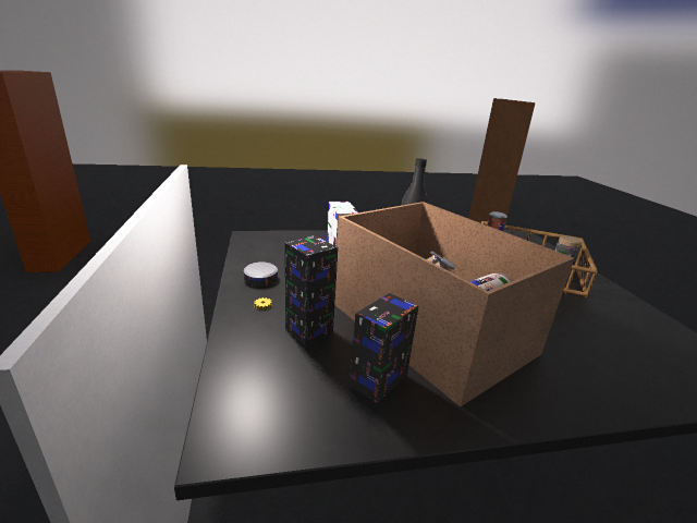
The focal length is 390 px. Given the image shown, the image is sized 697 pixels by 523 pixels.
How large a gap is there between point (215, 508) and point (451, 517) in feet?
2.311

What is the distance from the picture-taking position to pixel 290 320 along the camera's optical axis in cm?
79.7

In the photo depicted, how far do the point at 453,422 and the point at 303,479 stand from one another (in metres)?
0.252

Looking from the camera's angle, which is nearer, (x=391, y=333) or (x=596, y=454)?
(x=391, y=333)

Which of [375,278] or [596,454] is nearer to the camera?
[375,278]

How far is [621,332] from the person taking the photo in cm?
89.6

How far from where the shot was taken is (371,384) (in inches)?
25.37

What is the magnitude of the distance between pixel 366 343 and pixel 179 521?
81.7 centimetres

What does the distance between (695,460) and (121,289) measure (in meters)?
1.928

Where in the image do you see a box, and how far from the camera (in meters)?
(382,345), 0.602 meters

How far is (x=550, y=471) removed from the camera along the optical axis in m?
1.330

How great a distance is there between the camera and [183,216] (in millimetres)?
1137

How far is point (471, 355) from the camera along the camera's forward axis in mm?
615

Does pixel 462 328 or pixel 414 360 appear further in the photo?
pixel 414 360

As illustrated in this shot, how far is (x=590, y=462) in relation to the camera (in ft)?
4.501

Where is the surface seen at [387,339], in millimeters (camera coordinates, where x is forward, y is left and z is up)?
(600, -60, -120)

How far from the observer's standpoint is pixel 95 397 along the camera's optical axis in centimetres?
55.6

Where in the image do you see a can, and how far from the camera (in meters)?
[260, 275], 0.962 meters

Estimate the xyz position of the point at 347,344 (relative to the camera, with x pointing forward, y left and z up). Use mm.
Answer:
(790, 1, -169)
